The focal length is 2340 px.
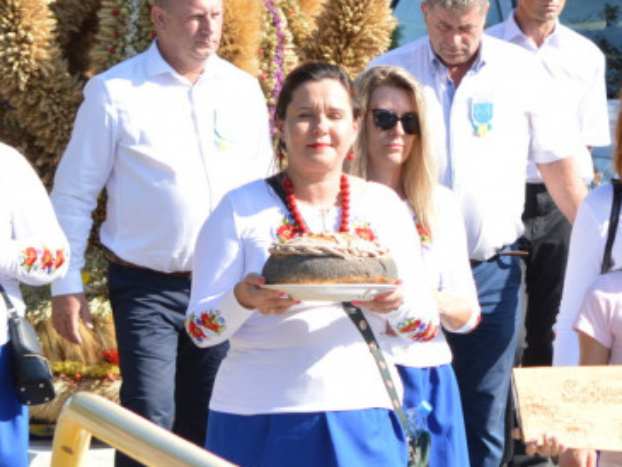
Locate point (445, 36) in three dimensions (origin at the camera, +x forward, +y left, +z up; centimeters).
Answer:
(752, -43, 63)

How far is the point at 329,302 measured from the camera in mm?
5201

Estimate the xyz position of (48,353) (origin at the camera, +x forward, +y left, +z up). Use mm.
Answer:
(7873, 865, -398)

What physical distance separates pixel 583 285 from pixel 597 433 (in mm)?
542

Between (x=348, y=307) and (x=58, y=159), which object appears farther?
(x=58, y=159)

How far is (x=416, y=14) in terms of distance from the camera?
38.7 ft

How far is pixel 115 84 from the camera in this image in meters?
6.96

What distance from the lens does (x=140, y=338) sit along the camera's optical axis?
7.07 metres

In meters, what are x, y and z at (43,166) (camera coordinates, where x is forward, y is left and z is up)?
(7.95, 0.89, 0.23)

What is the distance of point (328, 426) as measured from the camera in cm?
528

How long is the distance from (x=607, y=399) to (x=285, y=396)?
0.78 metres

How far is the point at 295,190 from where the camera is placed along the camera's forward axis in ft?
17.9

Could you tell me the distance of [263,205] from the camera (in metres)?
5.41

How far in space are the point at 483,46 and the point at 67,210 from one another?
1.55 meters

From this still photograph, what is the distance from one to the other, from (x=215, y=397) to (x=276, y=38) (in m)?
2.62

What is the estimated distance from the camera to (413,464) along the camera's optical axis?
5.45 meters

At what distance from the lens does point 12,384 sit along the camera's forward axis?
6.15m

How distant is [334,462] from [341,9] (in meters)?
3.18

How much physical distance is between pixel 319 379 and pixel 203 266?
0.38m
